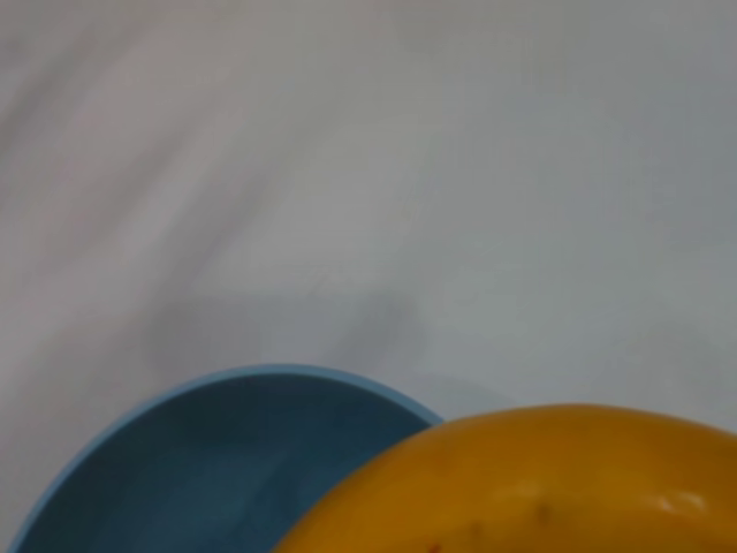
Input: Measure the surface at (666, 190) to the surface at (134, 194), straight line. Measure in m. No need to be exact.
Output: 0.22m.
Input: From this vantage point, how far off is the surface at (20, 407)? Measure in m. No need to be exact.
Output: 0.29m.
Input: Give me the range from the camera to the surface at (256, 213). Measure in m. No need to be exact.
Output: 0.30m.
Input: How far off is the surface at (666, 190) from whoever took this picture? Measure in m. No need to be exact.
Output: 0.27m.
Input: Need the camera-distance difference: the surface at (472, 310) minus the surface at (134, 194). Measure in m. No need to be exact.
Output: -0.05m.
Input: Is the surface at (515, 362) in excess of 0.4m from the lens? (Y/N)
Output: N.
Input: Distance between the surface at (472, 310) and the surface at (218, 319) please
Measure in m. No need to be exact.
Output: 0.10m.
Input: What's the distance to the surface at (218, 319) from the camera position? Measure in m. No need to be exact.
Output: 0.29m.
